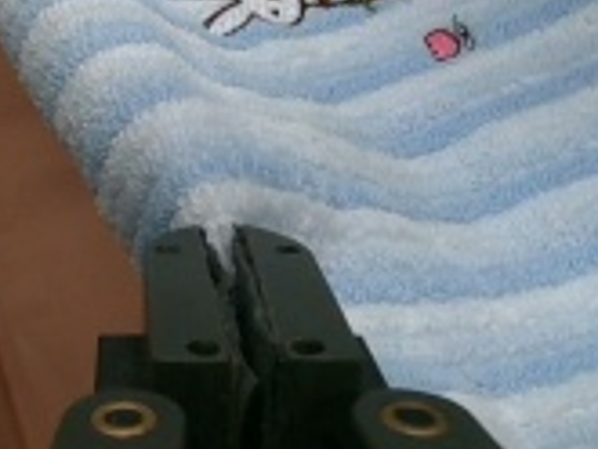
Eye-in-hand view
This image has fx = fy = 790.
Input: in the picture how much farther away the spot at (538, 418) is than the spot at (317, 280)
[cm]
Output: 5 cm
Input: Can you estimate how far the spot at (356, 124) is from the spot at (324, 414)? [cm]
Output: 11 cm
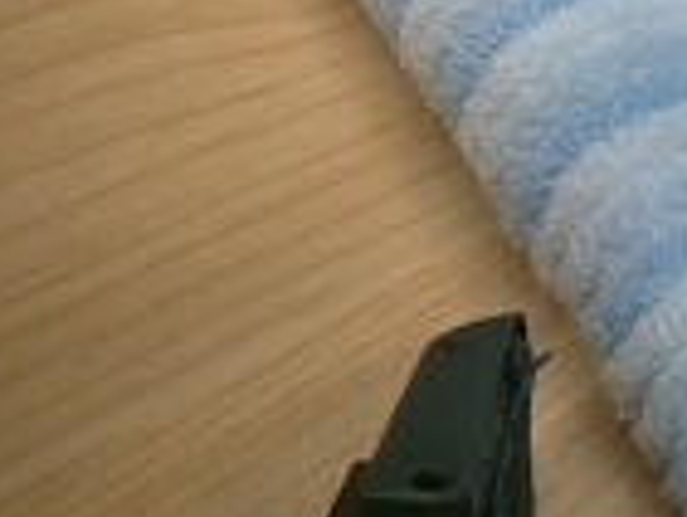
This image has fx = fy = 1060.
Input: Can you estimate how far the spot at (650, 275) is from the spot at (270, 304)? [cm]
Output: 5 cm
